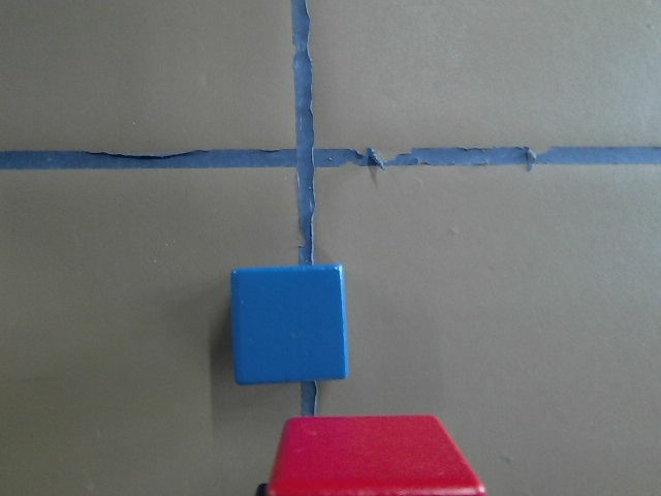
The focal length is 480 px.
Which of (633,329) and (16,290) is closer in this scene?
(16,290)

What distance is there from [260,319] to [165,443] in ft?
0.33

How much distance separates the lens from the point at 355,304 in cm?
26.0

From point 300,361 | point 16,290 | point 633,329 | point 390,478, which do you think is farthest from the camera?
point 633,329

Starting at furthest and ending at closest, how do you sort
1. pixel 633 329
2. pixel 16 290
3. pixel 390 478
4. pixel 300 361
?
pixel 633 329 → pixel 16 290 → pixel 300 361 → pixel 390 478

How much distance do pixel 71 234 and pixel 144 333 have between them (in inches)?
2.53

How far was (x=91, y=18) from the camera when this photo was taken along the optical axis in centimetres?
25.6

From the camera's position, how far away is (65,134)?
0.25 meters

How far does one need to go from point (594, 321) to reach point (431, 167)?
12.6cm

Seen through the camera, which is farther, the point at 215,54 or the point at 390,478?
the point at 215,54

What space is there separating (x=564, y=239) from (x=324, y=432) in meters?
0.19

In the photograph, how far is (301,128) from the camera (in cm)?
26.0

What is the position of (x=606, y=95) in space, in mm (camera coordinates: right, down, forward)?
(157, -88, 272)

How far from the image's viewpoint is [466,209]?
26.5 centimetres

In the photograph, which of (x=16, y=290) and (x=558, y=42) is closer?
(x=16, y=290)

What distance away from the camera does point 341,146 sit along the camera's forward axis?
0.26m

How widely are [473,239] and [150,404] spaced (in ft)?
0.64

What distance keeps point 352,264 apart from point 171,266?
0.10 m

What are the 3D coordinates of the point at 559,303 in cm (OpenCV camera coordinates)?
(12.7, 2.9, 26.7)

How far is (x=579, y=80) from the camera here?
27.1cm

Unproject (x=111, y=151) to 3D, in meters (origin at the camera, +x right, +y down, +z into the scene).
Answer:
(-0.116, -0.053, 0.254)

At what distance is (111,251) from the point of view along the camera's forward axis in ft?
0.83

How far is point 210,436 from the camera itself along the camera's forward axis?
0.25 meters
